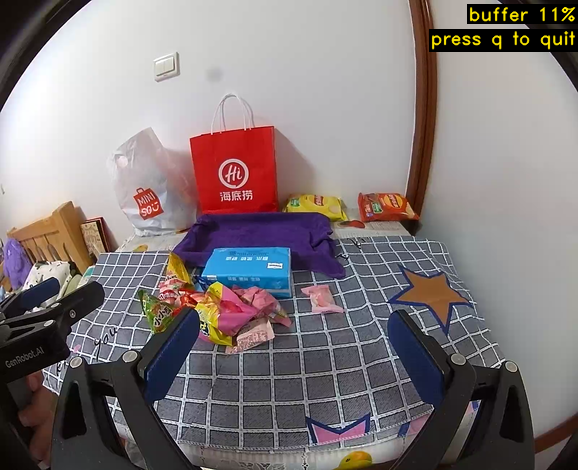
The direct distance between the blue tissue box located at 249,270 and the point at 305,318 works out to 12.4 cm.
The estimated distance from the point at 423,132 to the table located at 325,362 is 70.2 cm.
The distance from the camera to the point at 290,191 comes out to 71.5 cm.
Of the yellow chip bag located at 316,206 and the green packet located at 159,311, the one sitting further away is the yellow chip bag.
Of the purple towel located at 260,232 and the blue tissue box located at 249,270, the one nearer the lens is the blue tissue box.
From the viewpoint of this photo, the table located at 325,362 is 28.0 cm away.
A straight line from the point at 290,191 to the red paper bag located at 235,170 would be 21.0 cm long.
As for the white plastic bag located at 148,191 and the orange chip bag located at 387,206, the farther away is the orange chip bag.
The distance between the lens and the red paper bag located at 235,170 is 56.5 cm.
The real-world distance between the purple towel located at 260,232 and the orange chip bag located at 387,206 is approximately 39.7 cm.
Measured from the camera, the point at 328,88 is 52.8 cm away.
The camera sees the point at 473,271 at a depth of 43.0 cm.
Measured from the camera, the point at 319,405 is 22.9 cm away.
